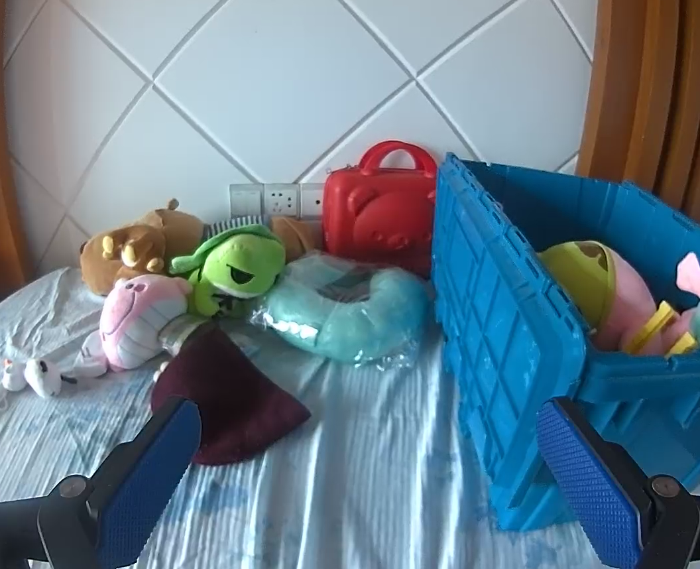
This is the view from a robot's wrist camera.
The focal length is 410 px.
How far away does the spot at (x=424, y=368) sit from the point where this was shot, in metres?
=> Maybe 0.643 m.
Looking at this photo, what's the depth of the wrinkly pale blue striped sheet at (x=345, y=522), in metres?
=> Estimated at 0.406 m.
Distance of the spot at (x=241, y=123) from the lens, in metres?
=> Roughly 0.833 m.
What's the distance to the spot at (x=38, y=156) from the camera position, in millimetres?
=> The camera is 793 mm from the spot at (x=38, y=156).
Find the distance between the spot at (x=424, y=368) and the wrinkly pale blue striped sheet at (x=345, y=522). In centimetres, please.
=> 30.0 cm or so.
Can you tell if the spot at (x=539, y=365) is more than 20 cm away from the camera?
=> Yes
